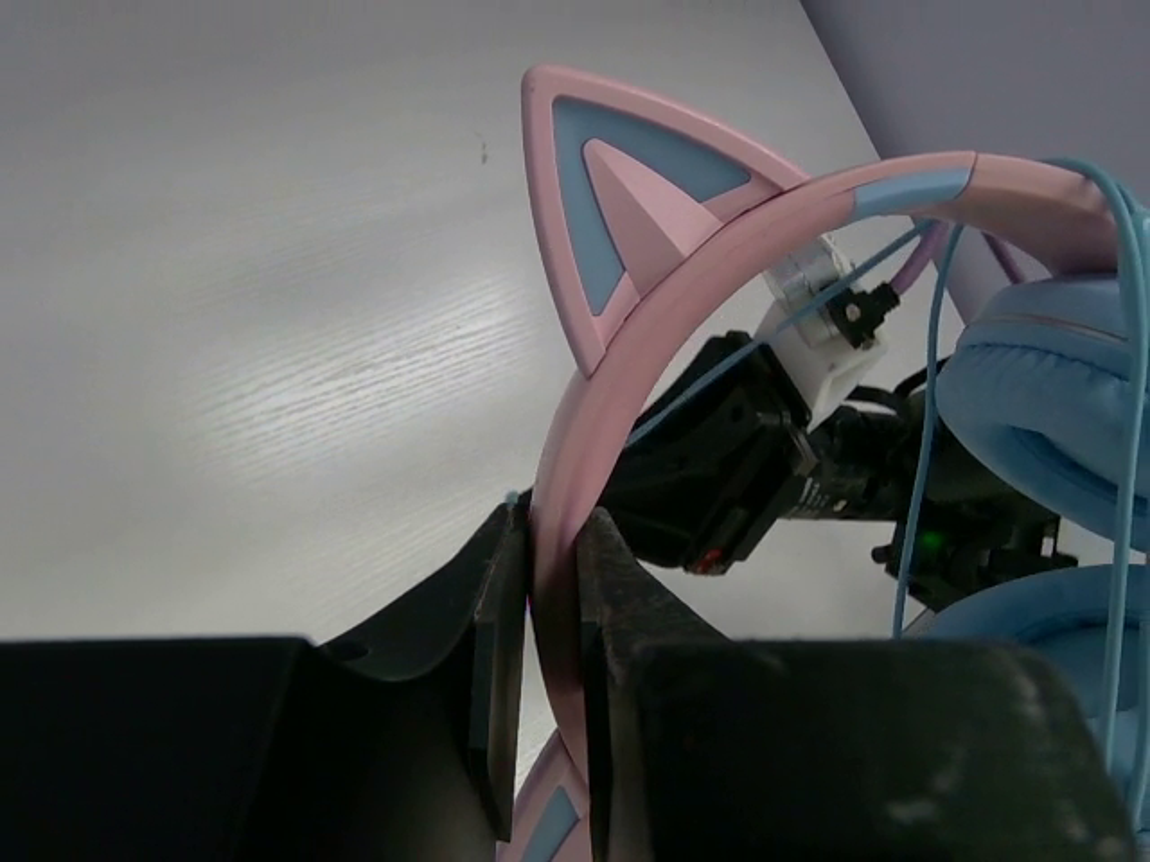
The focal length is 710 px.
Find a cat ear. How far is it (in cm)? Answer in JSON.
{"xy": [636, 178], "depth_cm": 12.2}
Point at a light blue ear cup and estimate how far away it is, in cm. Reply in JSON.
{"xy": [1032, 394], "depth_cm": 14.4}
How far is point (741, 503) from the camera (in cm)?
30.8
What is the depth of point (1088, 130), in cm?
62.2
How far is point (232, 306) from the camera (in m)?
0.43
